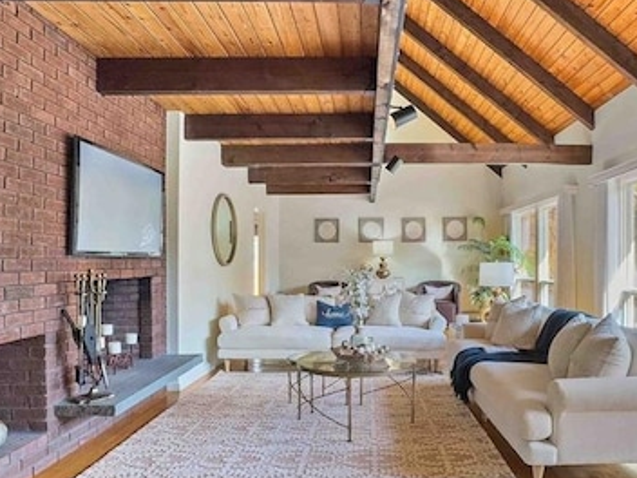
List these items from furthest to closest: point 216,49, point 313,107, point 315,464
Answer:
point 313,107 > point 216,49 > point 315,464

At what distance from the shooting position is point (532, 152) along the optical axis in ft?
19.4

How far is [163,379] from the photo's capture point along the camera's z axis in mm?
4075

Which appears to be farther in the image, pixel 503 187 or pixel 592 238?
pixel 503 187

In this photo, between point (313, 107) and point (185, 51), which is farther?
point (313, 107)

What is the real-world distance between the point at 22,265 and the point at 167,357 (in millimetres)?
1956

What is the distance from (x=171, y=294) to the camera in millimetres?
5099

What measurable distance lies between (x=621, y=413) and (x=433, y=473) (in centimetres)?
102

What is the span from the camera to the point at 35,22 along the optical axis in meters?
3.26

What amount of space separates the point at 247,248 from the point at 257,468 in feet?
16.2

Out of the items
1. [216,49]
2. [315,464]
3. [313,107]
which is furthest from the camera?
[313,107]

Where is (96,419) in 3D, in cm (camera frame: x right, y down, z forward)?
(-146, 121, 385)

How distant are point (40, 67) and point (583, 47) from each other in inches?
166

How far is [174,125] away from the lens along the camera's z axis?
5.11 m

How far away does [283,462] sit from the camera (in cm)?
316

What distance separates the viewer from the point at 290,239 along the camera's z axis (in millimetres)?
10407

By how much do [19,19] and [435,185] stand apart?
7908 mm

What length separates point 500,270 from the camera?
6.90 meters

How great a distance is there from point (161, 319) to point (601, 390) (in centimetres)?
367

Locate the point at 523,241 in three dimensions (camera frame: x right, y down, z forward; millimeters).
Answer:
(3455, 50, 8889)

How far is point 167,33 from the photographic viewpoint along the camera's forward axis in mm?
3513

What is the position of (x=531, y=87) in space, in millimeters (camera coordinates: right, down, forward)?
(2383, -1682, 5946)

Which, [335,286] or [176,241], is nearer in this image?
[176,241]
